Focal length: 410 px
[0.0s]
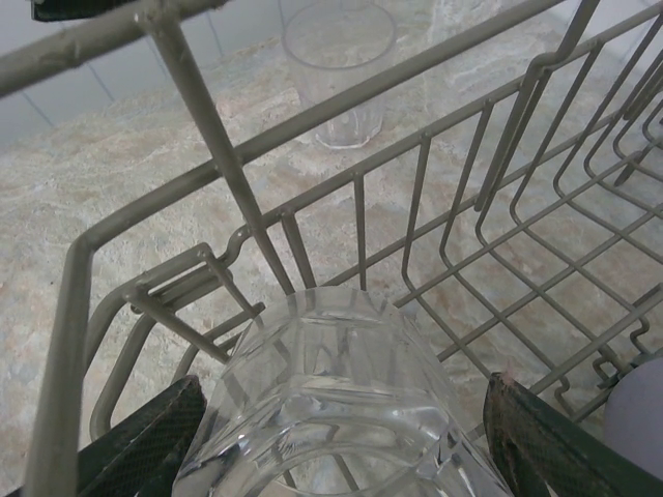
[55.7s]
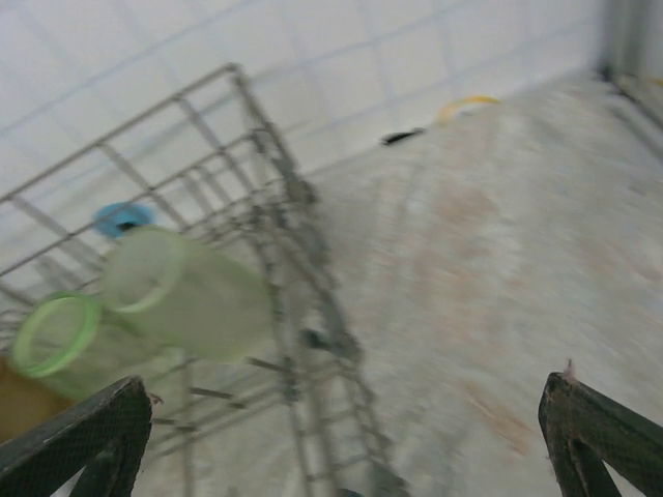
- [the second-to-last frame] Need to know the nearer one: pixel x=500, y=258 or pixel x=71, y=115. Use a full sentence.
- Between pixel x=500, y=258 and pixel x=71, y=115, the one closer to the camera is pixel x=500, y=258.
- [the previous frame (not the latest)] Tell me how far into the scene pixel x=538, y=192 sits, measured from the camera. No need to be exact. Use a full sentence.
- Pixel x=538, y=192 is at a depth of 321 millimetres.
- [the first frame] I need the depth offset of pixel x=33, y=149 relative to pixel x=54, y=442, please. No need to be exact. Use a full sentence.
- From the camera, pixel x=33, y=149 is more distant than pixel x=54, y=442 by 329 millimetres.
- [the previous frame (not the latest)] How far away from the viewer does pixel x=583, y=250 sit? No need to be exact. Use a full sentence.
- The camera is separated from pixel x=583, y=250 by 295 millimetres.
